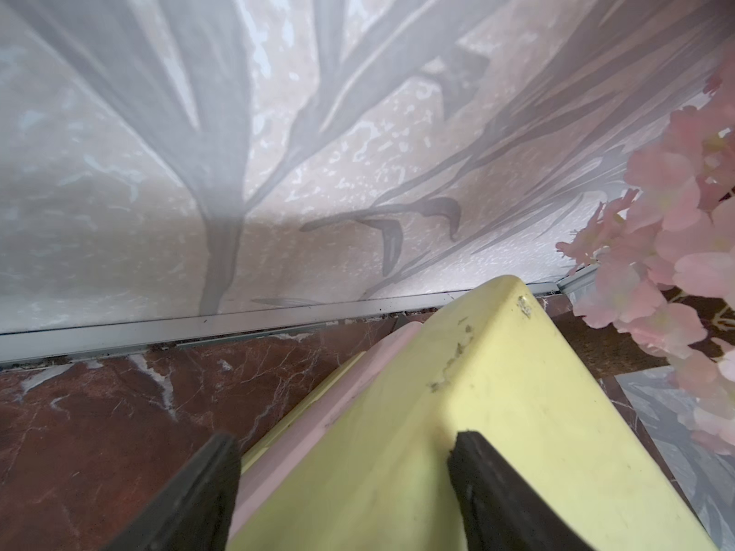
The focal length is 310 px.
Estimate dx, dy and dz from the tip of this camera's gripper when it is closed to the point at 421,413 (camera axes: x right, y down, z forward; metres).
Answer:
(0.025, -0.006, 0.011)

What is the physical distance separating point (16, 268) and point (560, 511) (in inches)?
12.50

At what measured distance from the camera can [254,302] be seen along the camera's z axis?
0.34 metres

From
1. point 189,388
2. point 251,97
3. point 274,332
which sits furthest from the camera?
point 274,332

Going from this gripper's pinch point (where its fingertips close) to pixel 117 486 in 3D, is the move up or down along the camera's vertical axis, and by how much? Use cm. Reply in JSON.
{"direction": "down", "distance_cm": 9.5}

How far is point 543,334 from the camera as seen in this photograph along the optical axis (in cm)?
16.4

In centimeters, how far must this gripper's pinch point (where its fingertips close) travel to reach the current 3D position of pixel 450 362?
5.4

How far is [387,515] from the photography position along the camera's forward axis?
0.271 feet

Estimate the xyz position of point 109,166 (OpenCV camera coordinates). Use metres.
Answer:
(-0.137, -0.054, 0.153)

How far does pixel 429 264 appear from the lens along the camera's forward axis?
43.0 centimetres

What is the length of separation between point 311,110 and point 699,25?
0.898ft

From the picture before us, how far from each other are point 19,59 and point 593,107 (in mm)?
353

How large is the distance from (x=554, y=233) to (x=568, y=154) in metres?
0.22

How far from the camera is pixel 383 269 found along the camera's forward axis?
0.39 meters

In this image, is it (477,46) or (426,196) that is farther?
(426,196)

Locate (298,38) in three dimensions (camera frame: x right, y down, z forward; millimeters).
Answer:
(-32, -101, 137)

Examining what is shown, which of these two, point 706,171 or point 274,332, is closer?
point 706,171

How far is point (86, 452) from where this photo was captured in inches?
8.36

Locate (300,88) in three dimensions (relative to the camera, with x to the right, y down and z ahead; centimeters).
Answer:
(-3.5, -9.1, 15.7)

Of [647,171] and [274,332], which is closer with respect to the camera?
[647,171]

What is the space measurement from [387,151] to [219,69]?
0.12 meters

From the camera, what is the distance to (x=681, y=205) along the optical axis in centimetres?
15.3

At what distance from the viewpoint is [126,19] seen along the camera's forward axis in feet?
0.36

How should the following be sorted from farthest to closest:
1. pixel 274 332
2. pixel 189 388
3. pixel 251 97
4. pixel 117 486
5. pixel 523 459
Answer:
pixel 274 332 → pixel 189 388 → pixel 117 486 → pixel 251 97 → pixel 523 459

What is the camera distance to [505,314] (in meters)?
0.15

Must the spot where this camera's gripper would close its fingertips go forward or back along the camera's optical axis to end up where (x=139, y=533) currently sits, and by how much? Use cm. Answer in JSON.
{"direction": "back", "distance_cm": 3.9}

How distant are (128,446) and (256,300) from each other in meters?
0.16
